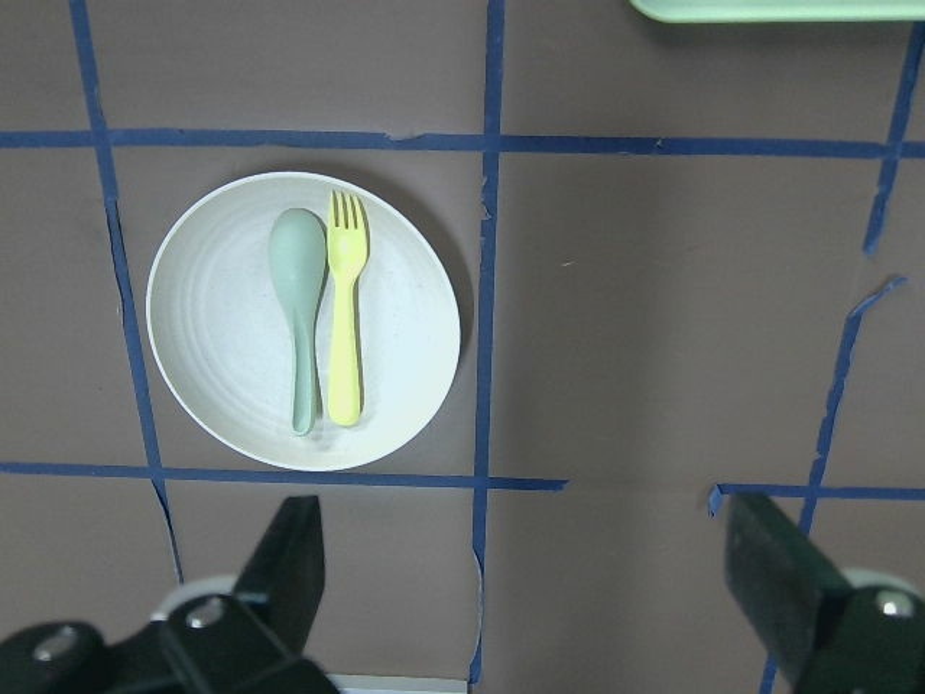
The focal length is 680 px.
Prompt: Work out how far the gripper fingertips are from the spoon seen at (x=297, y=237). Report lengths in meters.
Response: 0.296 metres

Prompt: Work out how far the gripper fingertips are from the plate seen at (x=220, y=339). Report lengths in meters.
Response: 0.341 metres

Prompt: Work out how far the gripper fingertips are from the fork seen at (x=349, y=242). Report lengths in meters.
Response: 0.286 metres

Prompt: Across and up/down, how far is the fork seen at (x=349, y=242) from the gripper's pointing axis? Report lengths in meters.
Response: left by 0.094 metres, up by 0.047 metres

